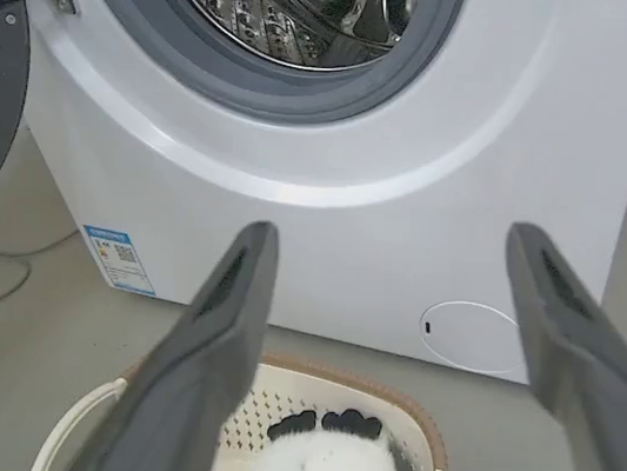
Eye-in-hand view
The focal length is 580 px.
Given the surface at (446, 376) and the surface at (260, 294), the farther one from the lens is the surface at (446, 376).
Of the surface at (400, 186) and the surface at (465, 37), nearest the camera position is the surface at (465, 37).
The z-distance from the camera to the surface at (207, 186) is 23.6 inches.
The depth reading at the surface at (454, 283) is 21.5 inches.
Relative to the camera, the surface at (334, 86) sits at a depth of 19.6 inches.
